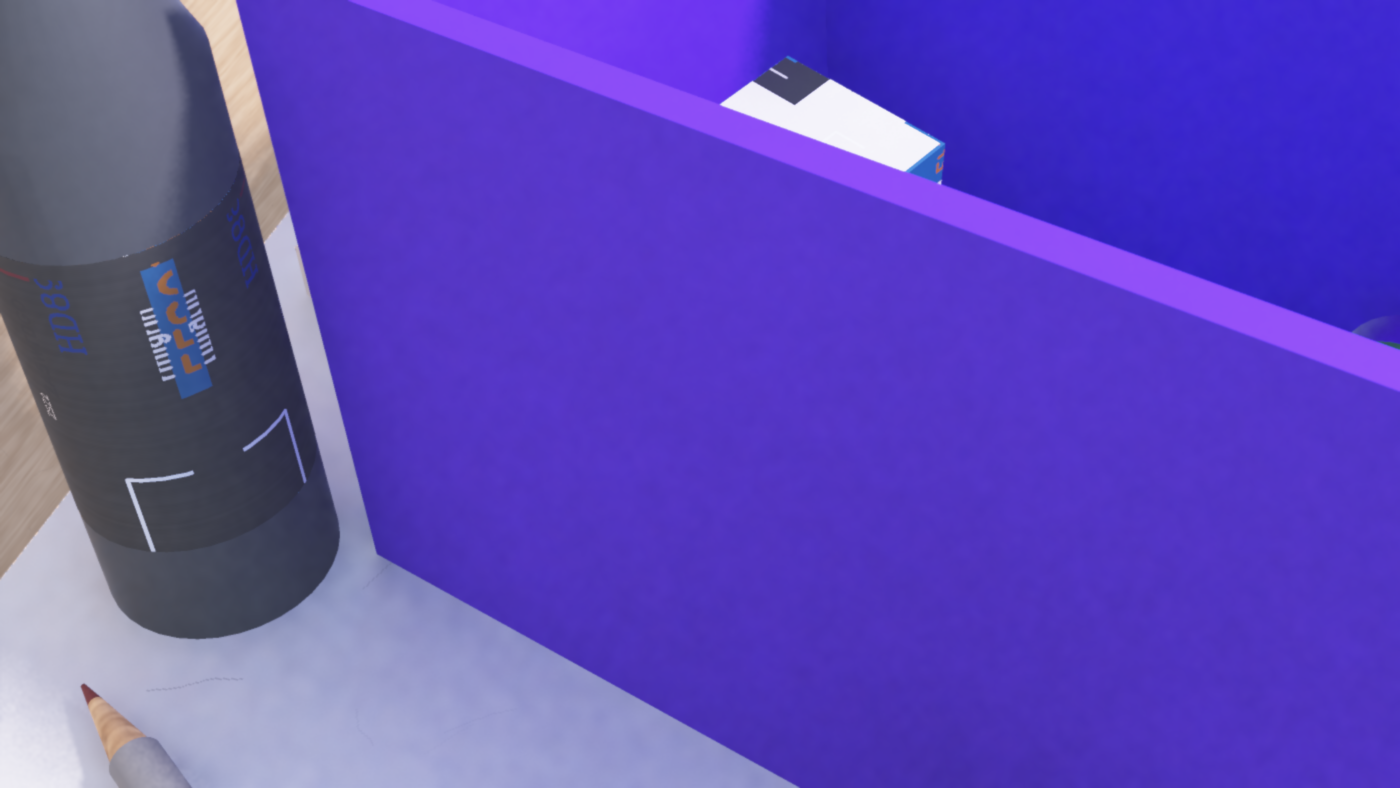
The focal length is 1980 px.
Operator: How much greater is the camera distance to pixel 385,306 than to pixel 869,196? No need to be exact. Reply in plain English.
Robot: Looks like 0.14 metres.
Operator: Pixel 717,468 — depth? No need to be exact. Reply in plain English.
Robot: Its depth is about 0.50 metres.
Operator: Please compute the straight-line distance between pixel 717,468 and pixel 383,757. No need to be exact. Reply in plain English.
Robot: Looks like 0.16 metres.
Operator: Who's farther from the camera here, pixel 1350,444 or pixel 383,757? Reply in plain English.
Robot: It would be pixel 383,757.
